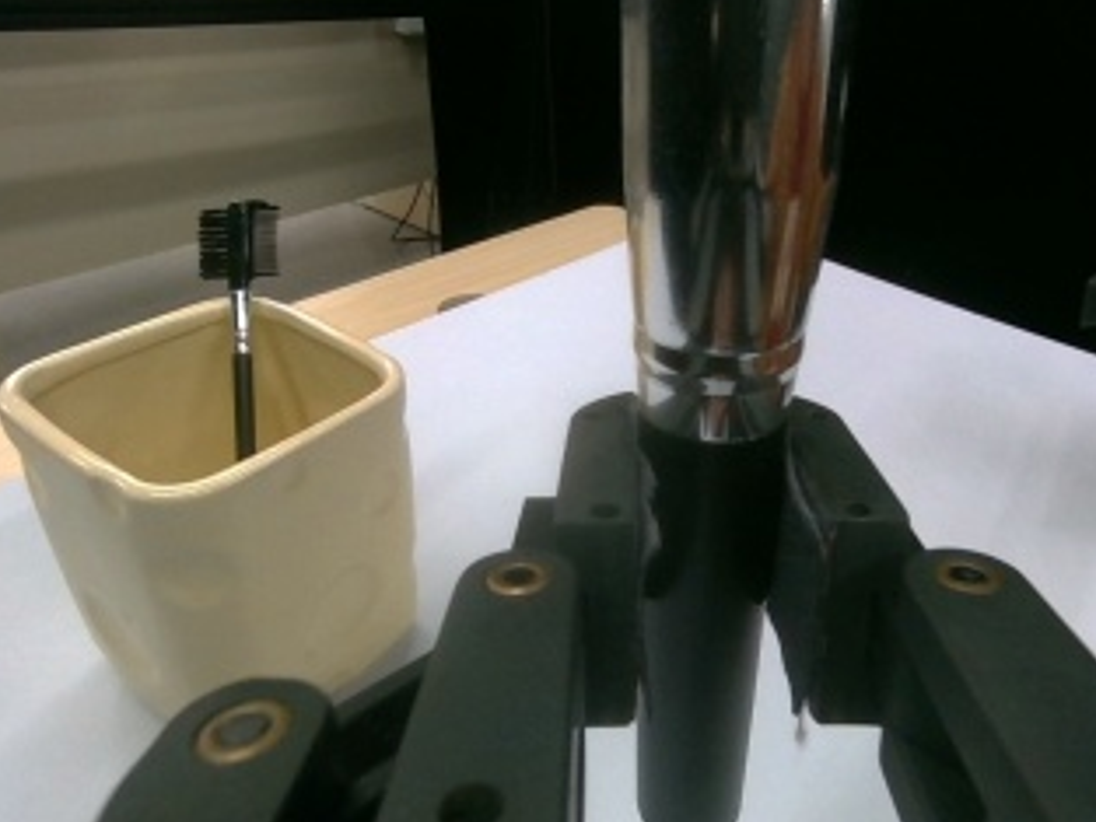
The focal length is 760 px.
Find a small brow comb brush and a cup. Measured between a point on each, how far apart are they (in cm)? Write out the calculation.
Small brow comb brush: at (236, 225), depth ≈ 23.4 cm
Cup: at (236, 561), depth ≈ 18.4 cm
Offset across the image ≈ 9.7 cm
Depth offset = 23.4 - 18.4 = 5.0 cm
Total distance = √(offset across the image² + depth offset²) = √(9.7² + 5.0²) = 10.9 cm
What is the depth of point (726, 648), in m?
0.095
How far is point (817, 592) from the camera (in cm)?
7.6
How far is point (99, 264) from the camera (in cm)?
131.3
